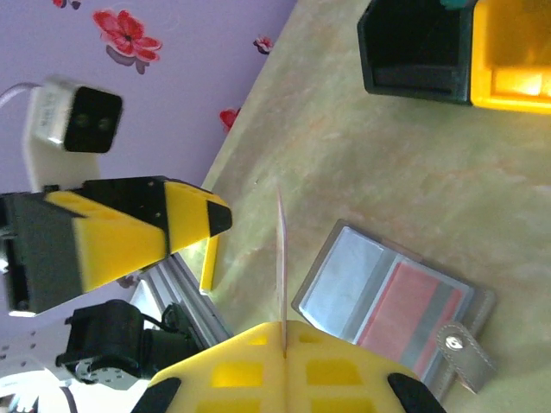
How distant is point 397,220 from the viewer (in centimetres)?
29.6

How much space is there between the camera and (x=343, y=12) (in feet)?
1.649

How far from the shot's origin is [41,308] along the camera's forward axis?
157 mm

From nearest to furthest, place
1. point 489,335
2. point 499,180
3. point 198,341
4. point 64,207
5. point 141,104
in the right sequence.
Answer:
1. point 64,207
2. point 489,335
3. point 499,180
4. point 198,341
5. point 141,104

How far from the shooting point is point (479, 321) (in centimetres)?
21.9

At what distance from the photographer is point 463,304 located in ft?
0.736

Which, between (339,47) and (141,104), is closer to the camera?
(339,47)

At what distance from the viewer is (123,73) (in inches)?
24.21

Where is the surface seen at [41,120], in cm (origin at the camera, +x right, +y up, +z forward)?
(-13.6, 5.0, 19.5)

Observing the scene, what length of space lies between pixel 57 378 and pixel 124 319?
83 mm

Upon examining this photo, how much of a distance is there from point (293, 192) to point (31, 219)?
1.005 feet

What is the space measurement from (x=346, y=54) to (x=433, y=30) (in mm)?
135

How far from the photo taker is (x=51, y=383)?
1.150ft

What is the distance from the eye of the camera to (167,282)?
0.610 m

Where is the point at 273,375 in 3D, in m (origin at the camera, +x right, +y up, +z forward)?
(0.000, -0.032, 0.064)

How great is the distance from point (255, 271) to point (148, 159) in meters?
0.382

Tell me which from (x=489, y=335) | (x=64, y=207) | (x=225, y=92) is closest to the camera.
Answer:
(x=64, y=207)

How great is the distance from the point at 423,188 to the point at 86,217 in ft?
0.835

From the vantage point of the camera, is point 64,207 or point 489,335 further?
point 489,335

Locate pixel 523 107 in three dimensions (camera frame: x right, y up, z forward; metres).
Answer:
(0.166, 0.066, 0.221)

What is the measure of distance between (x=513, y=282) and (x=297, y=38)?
521 millimetres

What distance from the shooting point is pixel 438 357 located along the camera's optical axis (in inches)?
8.80
